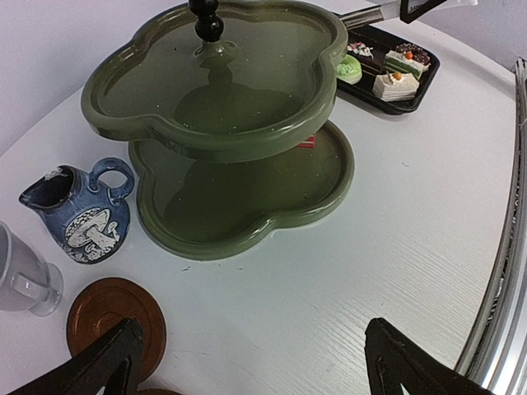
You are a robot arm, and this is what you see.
- How close are the fingertips to the round saucer @ [109, 300], distance-wise in mm? Reply in plain English.
- It's 210 millimetres.
